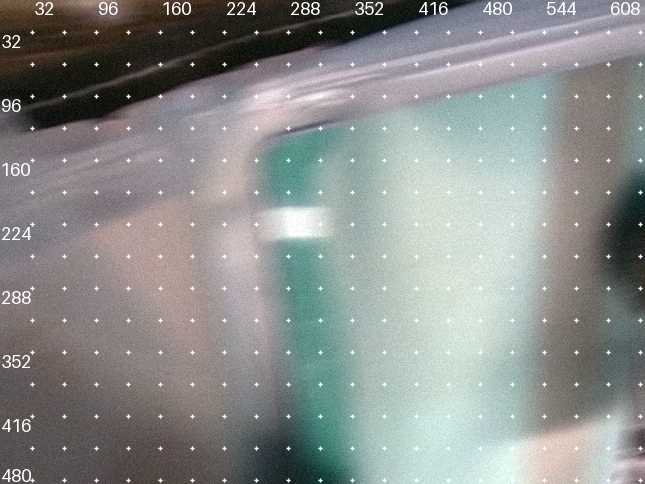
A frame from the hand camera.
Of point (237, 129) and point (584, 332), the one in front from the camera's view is point (237, 129).
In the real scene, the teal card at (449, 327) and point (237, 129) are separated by 3.8 centimetres, point to point.
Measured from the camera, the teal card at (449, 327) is 8.6 centimetres away.
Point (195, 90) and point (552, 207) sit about 4.6 centimetres from each other.
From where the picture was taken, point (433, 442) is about 9.3 centimetres away.
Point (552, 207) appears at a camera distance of 8.6 centimetres.
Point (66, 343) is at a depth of 6.5 centimetres.
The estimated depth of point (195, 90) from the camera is 6.7 centimetres.
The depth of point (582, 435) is 10.8 centimetres.
